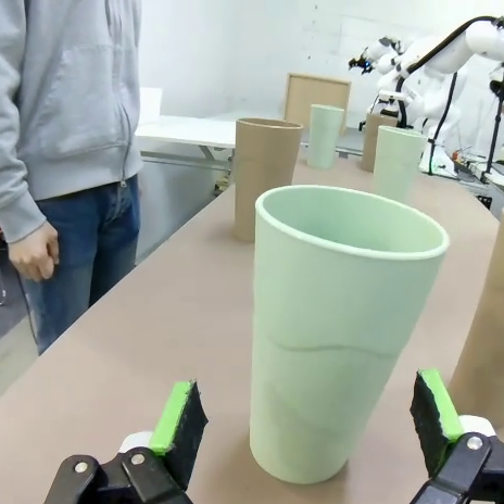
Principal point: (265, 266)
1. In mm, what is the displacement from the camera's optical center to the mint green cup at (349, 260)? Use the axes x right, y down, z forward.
(29, -3, 139)
